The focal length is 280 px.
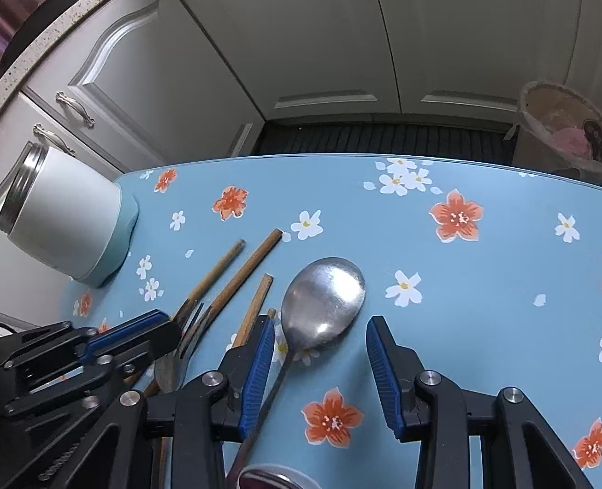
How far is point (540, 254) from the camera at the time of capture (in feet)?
0.361

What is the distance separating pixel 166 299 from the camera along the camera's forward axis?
18.9 centimetres

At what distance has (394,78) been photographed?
0.622 metres

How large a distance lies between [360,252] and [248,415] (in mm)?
102

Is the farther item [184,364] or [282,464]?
[184,364]

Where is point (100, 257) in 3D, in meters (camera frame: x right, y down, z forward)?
(-0.177, 0.010, 0.205)

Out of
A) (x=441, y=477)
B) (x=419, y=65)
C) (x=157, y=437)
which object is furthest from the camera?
(x=419, y=65)

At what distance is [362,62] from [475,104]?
1.048ft

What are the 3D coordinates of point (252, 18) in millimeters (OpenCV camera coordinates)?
(-128, -561, 534)

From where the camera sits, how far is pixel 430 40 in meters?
0.473

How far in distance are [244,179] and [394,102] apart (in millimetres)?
682

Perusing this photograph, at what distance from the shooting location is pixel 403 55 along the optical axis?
54.2 cm

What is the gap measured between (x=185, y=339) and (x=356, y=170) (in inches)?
6.02

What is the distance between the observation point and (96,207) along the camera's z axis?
196 mm

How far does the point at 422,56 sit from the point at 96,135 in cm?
73.1

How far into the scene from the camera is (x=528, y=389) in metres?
0.089

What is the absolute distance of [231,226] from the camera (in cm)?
19.0

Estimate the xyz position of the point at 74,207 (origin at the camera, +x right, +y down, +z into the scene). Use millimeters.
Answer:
(-185, -32, 175)

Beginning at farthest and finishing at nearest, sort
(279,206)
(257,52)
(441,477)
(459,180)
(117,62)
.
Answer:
(257,52) → (117,62) → (279,206) → (459,180) → (441,477)

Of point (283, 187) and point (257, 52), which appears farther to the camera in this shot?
point (257, 52)

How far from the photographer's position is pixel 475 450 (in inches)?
3.48

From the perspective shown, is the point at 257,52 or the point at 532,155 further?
the point at 257,52

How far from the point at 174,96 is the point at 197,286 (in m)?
0.603
